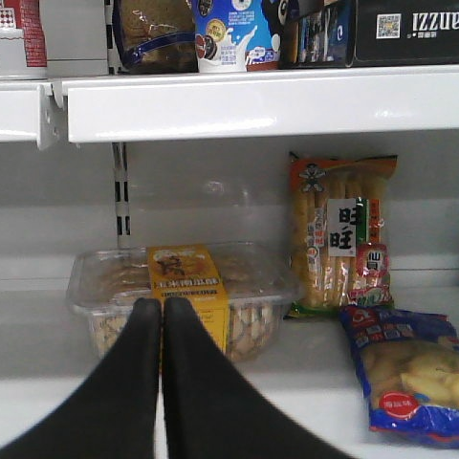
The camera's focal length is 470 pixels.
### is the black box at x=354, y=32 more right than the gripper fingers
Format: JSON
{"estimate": true}

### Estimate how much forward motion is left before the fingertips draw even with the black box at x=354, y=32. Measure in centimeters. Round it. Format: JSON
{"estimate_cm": 18}

